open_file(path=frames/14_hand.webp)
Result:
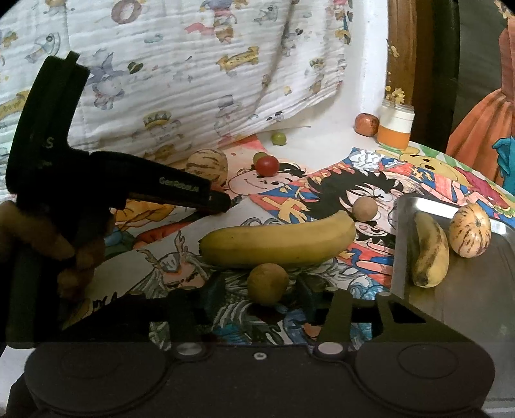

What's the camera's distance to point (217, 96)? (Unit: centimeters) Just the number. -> 29.0
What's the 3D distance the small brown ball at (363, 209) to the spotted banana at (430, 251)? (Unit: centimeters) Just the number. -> 8.5
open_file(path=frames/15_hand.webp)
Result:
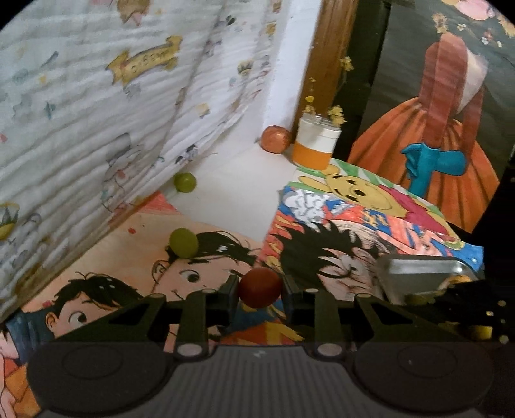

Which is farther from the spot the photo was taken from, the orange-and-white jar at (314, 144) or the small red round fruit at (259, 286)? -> orange-and-white jar
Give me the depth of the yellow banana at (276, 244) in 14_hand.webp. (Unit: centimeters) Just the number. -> 16.4
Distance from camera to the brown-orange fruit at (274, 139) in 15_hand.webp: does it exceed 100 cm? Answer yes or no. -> no
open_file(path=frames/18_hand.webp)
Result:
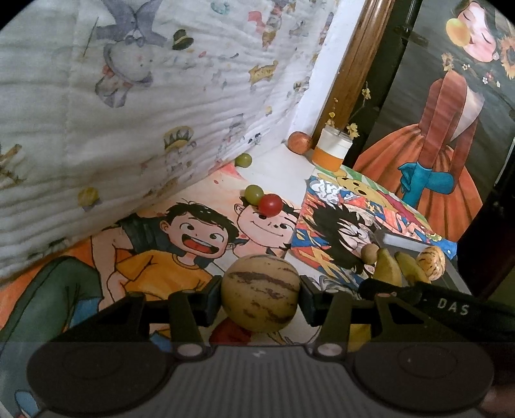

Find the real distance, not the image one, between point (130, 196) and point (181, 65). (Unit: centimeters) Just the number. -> 9.5
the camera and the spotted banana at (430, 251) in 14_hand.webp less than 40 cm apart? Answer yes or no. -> yes
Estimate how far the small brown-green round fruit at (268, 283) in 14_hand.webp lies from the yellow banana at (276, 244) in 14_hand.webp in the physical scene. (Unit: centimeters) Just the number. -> 3.0
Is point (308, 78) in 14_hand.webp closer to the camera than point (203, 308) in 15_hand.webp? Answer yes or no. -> no
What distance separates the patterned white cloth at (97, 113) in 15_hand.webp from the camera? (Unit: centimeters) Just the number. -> 10.7
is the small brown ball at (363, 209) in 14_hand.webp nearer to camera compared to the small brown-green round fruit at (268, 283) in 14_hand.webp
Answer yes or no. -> no
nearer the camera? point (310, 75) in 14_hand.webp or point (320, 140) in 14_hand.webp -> point (310, 75) in 14_hand.webp
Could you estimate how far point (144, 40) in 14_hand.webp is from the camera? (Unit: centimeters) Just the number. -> 19.0
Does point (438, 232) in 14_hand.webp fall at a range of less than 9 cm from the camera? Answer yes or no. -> no
